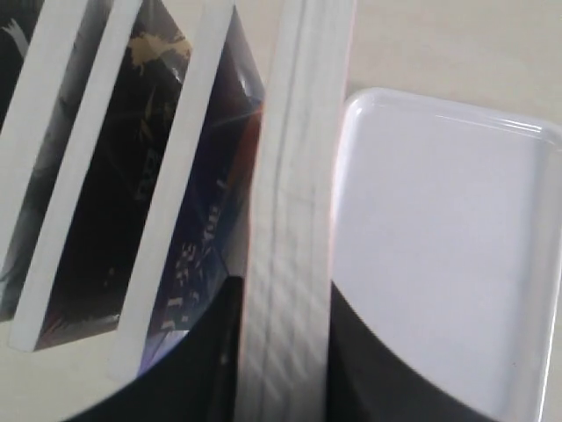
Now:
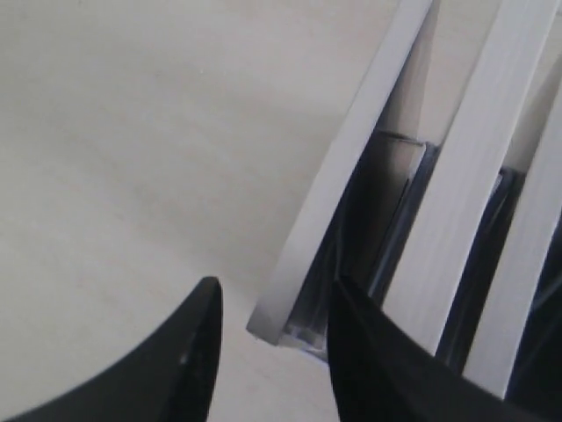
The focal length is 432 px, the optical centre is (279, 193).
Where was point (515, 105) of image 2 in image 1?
[55, 83]
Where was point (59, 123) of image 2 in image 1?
out of view
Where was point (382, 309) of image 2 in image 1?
on the gripper
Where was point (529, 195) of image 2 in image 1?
[69, 157]
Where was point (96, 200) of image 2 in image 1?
out of view
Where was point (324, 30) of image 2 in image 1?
out of view
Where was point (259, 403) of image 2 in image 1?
[74, 347]
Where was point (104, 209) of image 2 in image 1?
out of view
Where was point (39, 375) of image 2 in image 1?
out of view
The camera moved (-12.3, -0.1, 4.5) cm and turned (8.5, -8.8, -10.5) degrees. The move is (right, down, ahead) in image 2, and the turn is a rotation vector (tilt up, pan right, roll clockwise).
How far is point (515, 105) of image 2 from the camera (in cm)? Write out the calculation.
Match in image 1: (55, 83)
Lens distortion: small
With the camera's turn undone = (55, 83) rotated by (-8.5, 8.8, 10.5) degrees = (154, 124)
Disparity in x = 154 - 515 = -361 px
Pixels from centre = 154 - 279 = -125 px
Depth = (focal length × move right - pixels from centre × move ahead) / disparity = (432 × (-12.3) - (-125) × 4.5) / (-361) = (-5313.6 - (-562.5)) / (-361) = -4751.1 / (-361) = 13.2 cm
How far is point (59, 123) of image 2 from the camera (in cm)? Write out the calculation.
Match in image 1: out of view, so can't triangulate
Depth ≈ 43.1 cm
